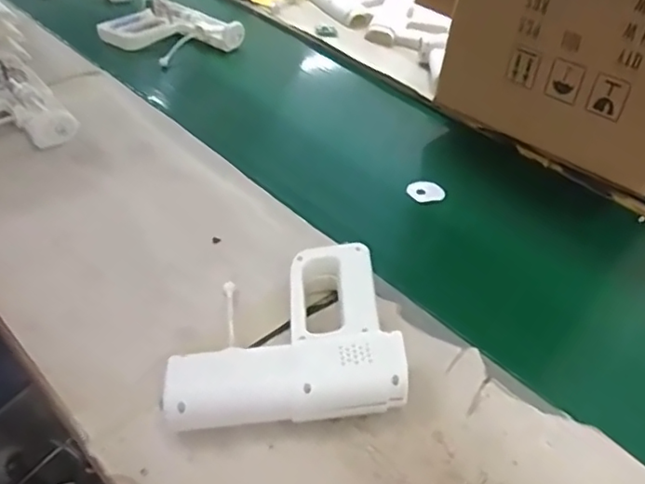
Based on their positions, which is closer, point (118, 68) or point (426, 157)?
point (426, 157)

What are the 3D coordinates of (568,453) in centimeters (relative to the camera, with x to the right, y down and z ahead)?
(21.9, 18.9, 51.9)

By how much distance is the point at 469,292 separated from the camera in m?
0.849

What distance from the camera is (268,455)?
0.518 m

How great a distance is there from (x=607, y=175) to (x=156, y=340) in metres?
0.618

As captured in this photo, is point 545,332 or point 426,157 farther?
point 426,157

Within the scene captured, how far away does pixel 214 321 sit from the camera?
616 millimetres

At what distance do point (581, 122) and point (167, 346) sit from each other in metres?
0.607

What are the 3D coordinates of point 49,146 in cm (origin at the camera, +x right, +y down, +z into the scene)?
(-38.5, -13.5, 87.9)

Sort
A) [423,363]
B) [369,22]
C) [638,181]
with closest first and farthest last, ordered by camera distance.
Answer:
[423,363], [638,181], [369,22]

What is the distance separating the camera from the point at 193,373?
519 mm

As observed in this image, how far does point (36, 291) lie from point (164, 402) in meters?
0.260

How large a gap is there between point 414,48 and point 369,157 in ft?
0.804

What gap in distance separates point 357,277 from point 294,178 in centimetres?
77.2

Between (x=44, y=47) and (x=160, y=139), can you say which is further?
(x=44, y=47)

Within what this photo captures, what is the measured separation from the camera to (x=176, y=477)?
19.86 inches

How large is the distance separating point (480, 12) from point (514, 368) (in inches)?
20.61

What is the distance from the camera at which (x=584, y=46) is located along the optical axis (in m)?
0.775

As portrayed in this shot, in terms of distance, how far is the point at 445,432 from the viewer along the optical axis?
0.538 metres

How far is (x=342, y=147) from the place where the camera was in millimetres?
1353

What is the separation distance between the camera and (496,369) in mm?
584

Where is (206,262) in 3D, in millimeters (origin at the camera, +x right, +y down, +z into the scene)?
(-135, 24, 707)

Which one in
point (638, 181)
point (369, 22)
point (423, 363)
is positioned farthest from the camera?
point (369, 22)
